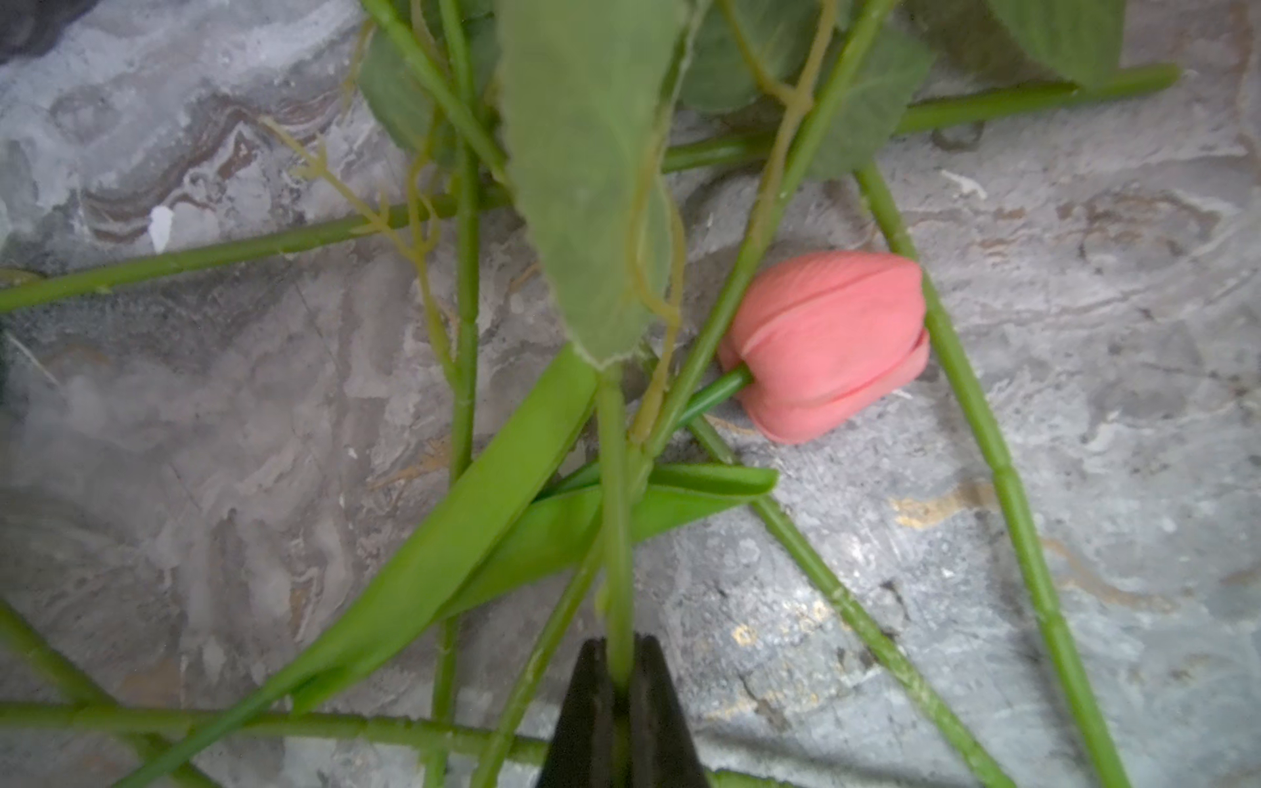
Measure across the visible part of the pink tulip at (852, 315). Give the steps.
Actual size: about 3.7 cm
Opposite edges: (753, 377), (922, 273)
Size in pixels = sqrt((922 - 753)^2 + (377 - 273)^2) = 198 px
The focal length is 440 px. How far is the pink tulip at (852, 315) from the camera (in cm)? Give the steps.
Distance = focal length * actual size / size in pixels = 440 * 3.7 / 198 = 8.2 cm
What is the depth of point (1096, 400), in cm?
11.3
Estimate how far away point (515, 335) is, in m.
0.116
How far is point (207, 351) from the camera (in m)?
0.118
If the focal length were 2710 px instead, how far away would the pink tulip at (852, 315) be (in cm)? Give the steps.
Distance = focal length * actual size / size in pixels = 2710 * 3.7 / 198 = 50.6 cm
